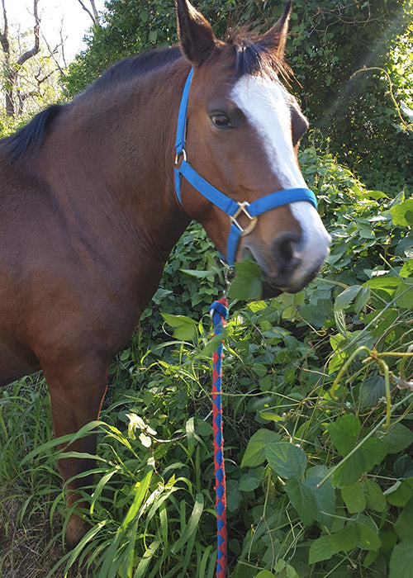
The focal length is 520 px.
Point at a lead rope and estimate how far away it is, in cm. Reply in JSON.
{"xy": [219, 438], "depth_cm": 143.2}
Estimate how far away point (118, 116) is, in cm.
165.0
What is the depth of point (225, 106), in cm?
132.3
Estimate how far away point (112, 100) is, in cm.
166.5
